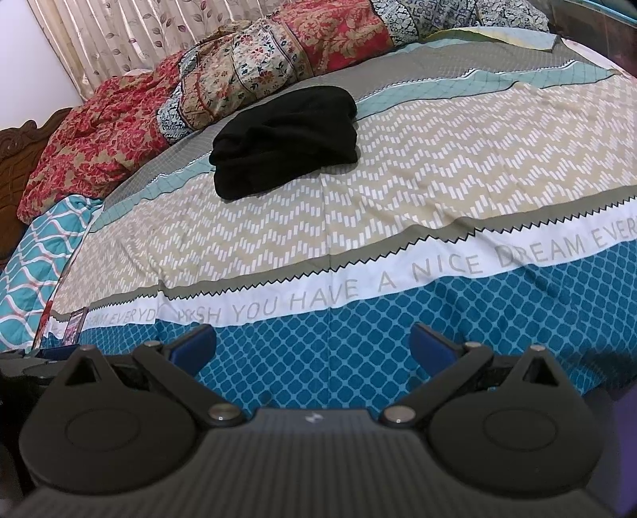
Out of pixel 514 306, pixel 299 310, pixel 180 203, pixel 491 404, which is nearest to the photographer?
pixel 491 404

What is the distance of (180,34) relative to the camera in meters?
0.976

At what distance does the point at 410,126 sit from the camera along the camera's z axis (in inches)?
14.34

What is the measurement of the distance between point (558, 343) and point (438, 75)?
509 millimetres

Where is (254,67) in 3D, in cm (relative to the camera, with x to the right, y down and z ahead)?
(-14.1, -46.2, 61.6)

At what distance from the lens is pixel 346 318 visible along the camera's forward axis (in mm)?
232

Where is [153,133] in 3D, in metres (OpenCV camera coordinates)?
(-0.445, -0.343, 0.696)

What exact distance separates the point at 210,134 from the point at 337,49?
374mm

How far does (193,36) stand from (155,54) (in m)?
0.223

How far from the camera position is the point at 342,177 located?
36.1 cm

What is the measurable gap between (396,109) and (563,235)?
1.032 feet

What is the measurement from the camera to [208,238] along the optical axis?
1.262ft

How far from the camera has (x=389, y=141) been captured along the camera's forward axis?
1.213 ft

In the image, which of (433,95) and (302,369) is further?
(433,95)

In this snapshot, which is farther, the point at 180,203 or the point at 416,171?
the point at 180,203

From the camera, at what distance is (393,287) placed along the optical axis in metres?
0.232

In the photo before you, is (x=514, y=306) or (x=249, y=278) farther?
(x=249, y=278)

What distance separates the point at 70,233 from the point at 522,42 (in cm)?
130.1

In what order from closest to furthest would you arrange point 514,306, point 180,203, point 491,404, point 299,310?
point 491,404 → point 514,306 → point 299,310 → point 180,203

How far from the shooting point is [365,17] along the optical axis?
0.555 metres

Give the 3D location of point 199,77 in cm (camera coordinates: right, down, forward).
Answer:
(-32.4, -51.4, 70.2)

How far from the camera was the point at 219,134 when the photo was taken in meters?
0.399

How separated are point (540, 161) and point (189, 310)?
16.57 inches
